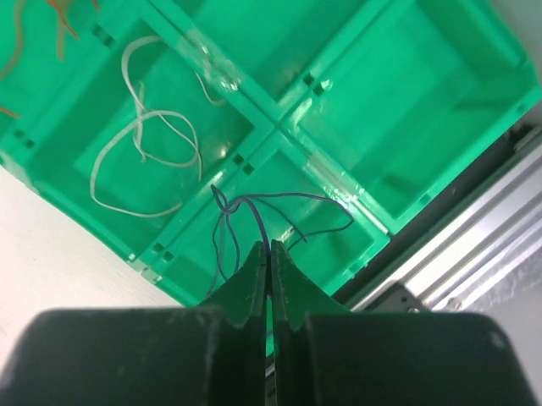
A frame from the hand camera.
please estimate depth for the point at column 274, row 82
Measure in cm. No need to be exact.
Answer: 29
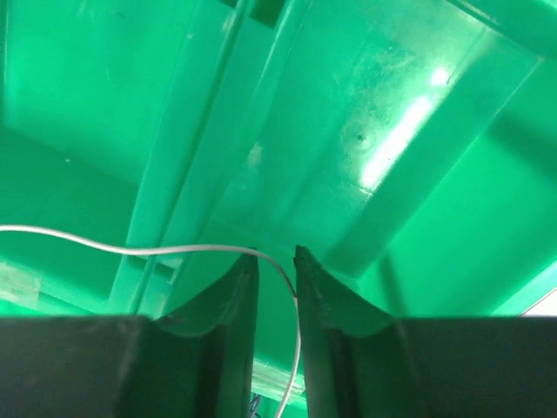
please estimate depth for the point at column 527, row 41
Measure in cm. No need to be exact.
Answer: 13
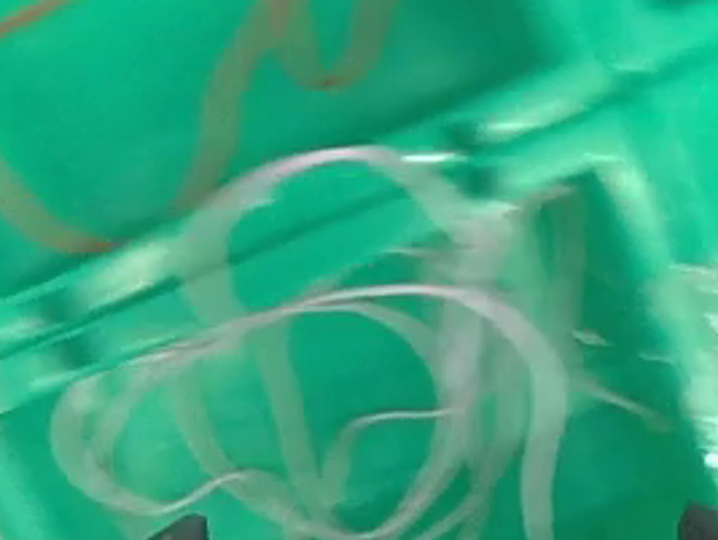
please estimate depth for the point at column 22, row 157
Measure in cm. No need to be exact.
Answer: 29
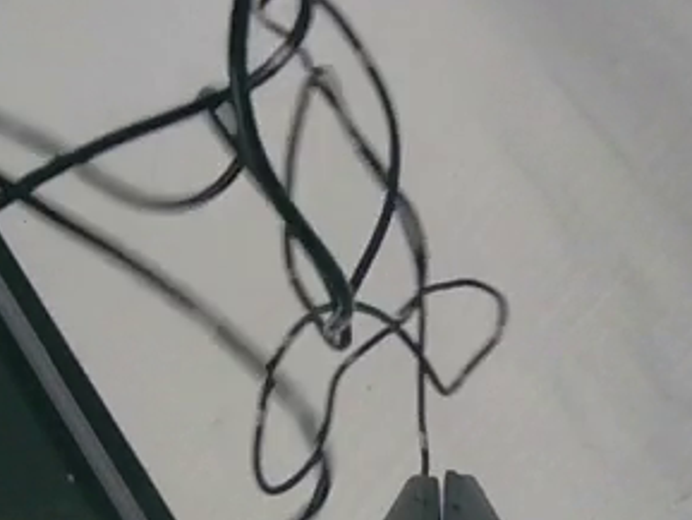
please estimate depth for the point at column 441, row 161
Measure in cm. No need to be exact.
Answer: 24
